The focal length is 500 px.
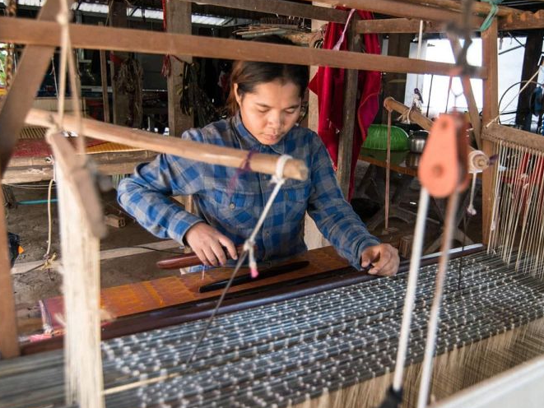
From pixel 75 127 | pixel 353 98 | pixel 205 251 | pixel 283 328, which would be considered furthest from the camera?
pixel 353 98

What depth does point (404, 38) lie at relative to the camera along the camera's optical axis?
31.4 feet

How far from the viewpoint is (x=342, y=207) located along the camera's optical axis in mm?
2019

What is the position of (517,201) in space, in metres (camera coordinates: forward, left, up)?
(1.76, -0.90, 0.01)

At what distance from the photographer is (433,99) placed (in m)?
14.5

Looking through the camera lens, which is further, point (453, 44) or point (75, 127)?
point (453, 44)

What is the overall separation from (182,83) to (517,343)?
13.2 feet

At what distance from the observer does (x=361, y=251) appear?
1731mm

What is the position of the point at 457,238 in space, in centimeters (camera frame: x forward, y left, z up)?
(509, -195, -36)

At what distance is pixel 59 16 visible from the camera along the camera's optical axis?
719mm

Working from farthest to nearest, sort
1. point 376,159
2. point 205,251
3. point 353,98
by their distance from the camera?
point 376,159, point 353,98, point 205,251

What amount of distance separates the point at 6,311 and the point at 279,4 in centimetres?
200

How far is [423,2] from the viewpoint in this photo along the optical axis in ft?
4.94

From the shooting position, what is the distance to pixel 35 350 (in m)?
1.13

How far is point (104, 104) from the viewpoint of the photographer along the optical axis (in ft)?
25.2

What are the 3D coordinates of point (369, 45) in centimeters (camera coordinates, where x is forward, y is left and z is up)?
(283, -56, 90)

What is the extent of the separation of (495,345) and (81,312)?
107cm

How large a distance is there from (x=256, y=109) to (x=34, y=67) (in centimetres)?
90

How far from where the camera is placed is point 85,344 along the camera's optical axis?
2.85ft

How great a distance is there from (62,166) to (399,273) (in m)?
1.16

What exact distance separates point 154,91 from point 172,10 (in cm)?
794

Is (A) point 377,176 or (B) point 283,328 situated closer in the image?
(B) point 283,328

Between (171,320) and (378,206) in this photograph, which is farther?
(378,206)
